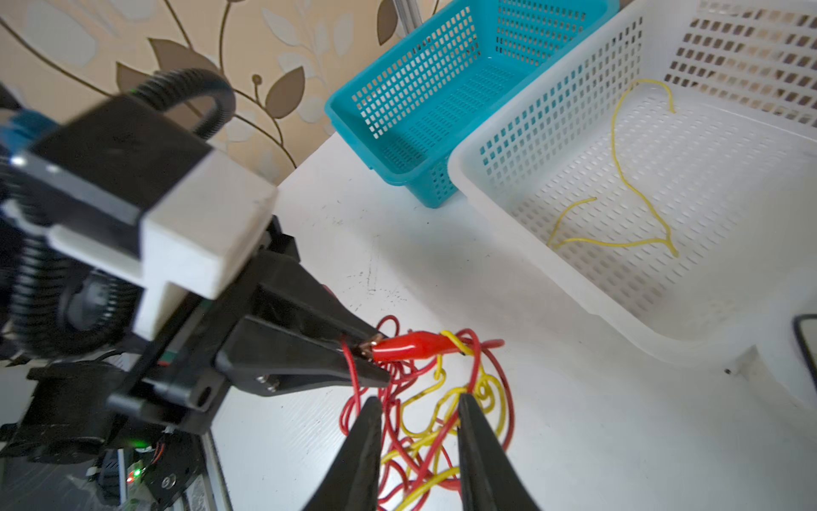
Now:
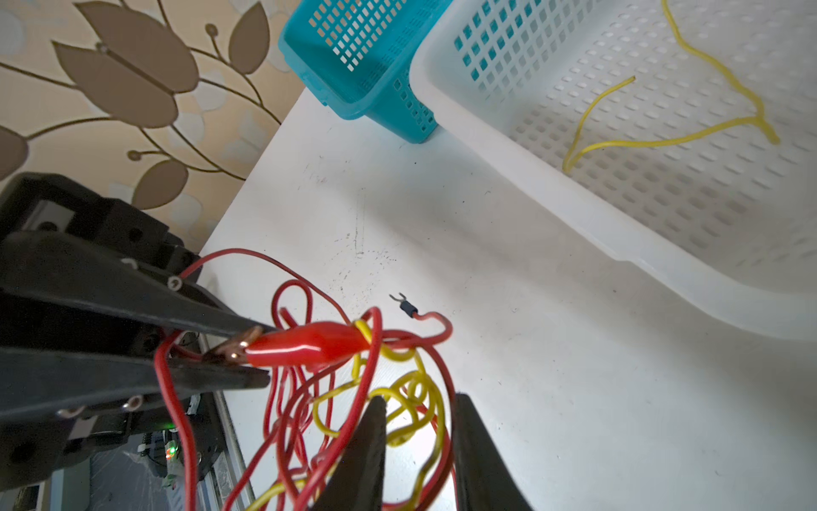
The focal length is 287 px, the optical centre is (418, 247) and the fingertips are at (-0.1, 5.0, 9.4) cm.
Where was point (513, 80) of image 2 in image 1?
[513, 179]
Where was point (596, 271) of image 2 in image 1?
[566, 324]
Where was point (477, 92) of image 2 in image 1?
[489, 183]
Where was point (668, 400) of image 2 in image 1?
[617, 422]
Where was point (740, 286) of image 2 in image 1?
[665, 338]
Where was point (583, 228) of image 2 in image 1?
[570, 291]
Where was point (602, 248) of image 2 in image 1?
[580, 303]
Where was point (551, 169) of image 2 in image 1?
[546, 247]
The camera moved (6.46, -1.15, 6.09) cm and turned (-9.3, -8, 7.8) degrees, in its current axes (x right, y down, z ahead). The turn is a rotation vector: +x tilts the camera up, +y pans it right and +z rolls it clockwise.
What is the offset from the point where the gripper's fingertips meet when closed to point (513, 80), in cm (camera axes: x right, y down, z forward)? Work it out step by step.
Same point in image 1: (513, 179)
Lens distortion: small
With the camera's turn undone = (513, 179) rotated by (9.3, 8, -7.8) degrees = (552, 105)
Disparity in x = 552 − 513 = 39 px
Pixels from centre = 552 − 418 = 134 px
Depth = (focal length × move right − pixels from centre × move ahead) ÷ disparity = (287 × 6.46 − 134 × 6.09) ÷ 39 = (1854.02 − 816.06) ÷ 39 = 1037.96 ÷ 39 = 26.6 cm
Right of the camera ≈ 8.8 cm
Down from the camera ≈ -14.5 cm
From the fingertips = (right, down, depth) − fingertips = (8.8, -14.5, 26.6) − (-0.1, 5.0, 9.4) = (8.9, -19.5, 17.2) cm
Between the fingers? no
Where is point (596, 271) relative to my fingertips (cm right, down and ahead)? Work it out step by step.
Same point in image 1: (566, 324)
Lens distortion: small
With the camera's turn undone = (566, 324) rotated by (9.3, 8, -7.8) degrees = (623, 256)
Disparity in x = 623 − 596 = 27 px
Pixels from centre = 623 − 418 = 205 px
Depth = (focal length × move right − pixels from centre × move ahead) ÷ disparity = (287 × 6.46 − 205 × 6.09) ÷ 27 = (1854.02 − 1248.45) ÷ 27 = 605.57 ÷ 27 = 22.4 cm
Right of the camera ≈ 13.8 cm
Down from the camera ≈ 1.7 cm
From the fingertips = (right, down, depth) − fingertips = (13.8, 1.7, 22.4) − (-0.1, 5.0, 9.4) = (13.9, -3.3, 13.0) cm
Between the fingers? no
